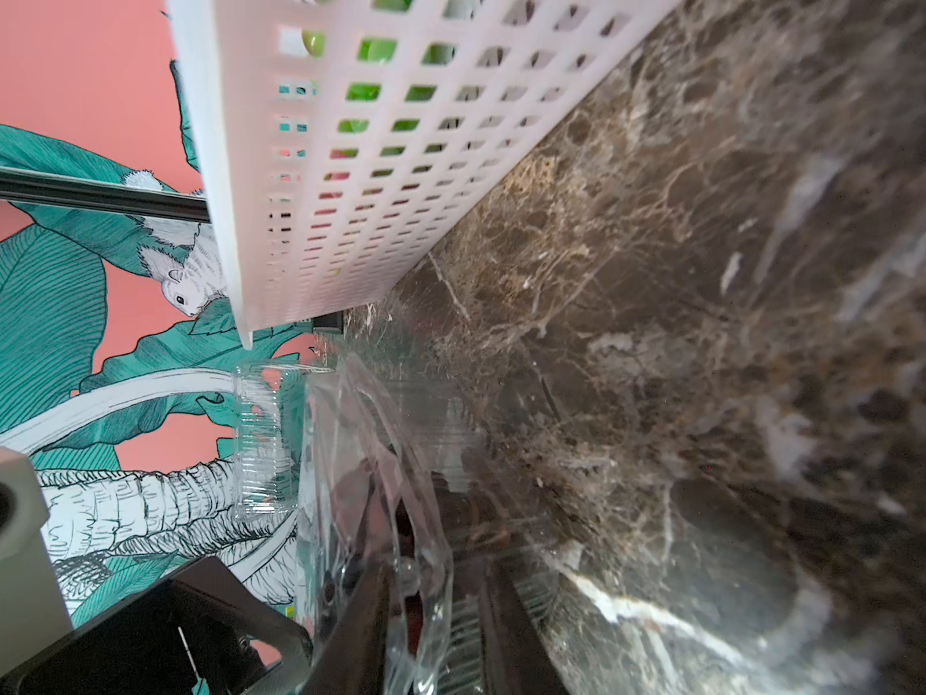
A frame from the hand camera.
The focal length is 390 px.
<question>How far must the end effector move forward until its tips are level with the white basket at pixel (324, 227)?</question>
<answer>85 mm</answer>
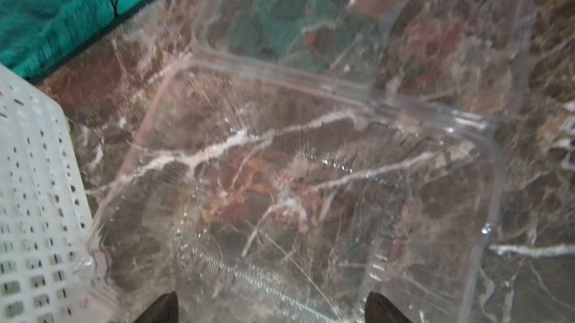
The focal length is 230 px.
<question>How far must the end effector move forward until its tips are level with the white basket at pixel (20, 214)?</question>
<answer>48 mm</answer>
